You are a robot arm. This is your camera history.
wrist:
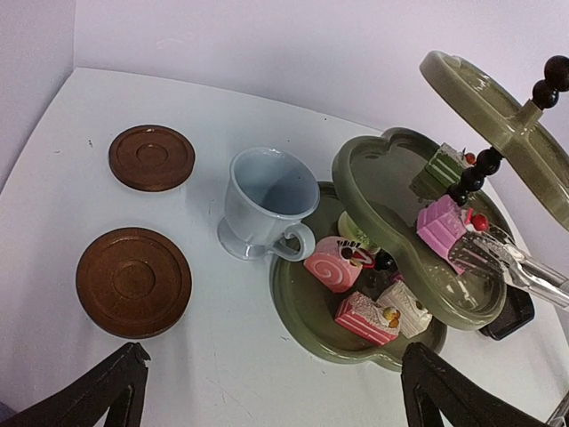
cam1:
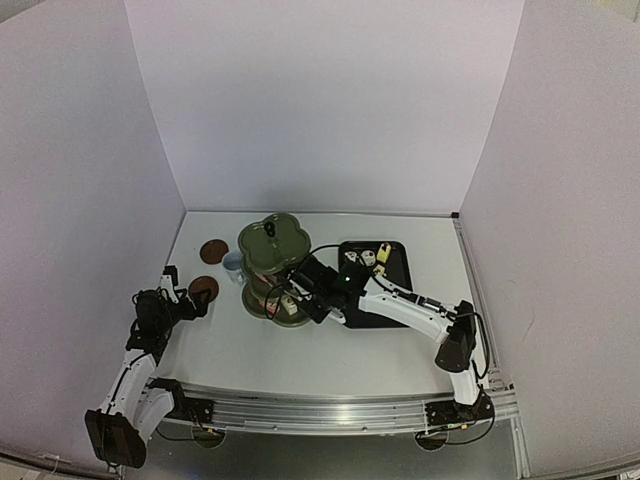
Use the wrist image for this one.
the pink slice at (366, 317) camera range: 11.2 in.
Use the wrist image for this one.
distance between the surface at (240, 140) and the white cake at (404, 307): 12.5 in.
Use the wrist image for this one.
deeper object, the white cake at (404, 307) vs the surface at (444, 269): The white cake at (404, 307).
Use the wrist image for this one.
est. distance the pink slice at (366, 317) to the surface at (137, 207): 10.6 in.
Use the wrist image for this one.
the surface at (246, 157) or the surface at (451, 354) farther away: The surface at (451, 354).
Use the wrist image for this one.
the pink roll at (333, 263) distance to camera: 12.1 in.
